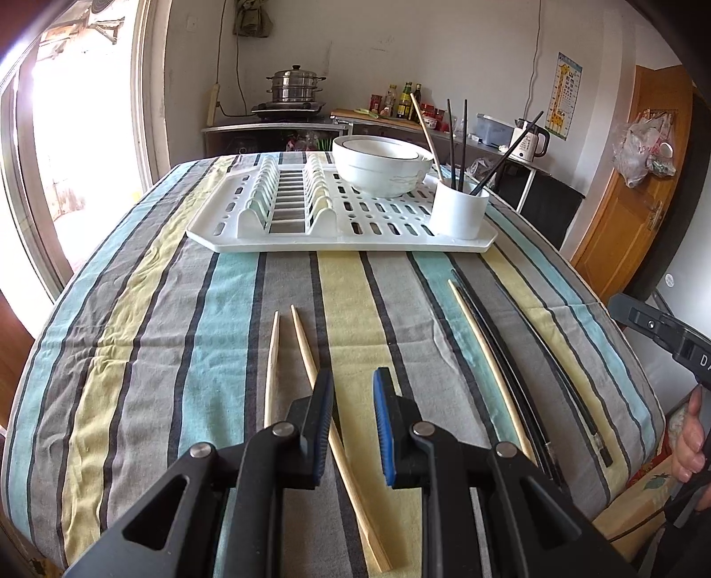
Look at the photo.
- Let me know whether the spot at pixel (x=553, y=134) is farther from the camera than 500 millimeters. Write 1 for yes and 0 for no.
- 1
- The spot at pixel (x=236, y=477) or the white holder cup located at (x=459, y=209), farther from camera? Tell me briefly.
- Probably the white holder cup located at (x=459, y=209).
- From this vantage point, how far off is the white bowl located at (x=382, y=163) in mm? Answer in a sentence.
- The camera is 316 millimeters from the white bowl located at (x=382, y=163).
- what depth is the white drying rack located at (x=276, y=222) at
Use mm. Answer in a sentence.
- The depth is 298 millimeters.
